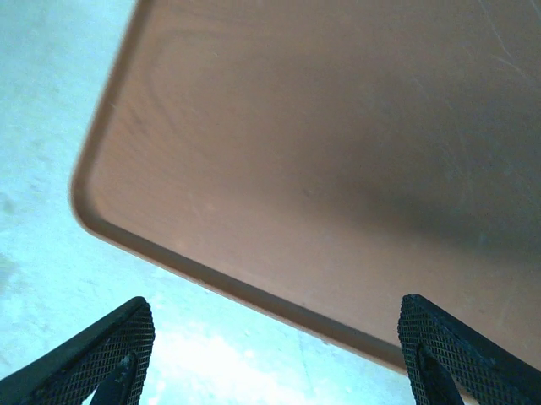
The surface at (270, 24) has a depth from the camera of 21.9 cm.
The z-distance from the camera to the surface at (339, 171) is 19.8 cm.
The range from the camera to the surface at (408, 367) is 9.0 cm.
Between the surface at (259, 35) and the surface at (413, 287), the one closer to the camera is the surface at (413, 287).
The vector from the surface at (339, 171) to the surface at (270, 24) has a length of 11.0 cm.
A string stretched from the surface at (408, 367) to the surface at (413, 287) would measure 10.1 cm.
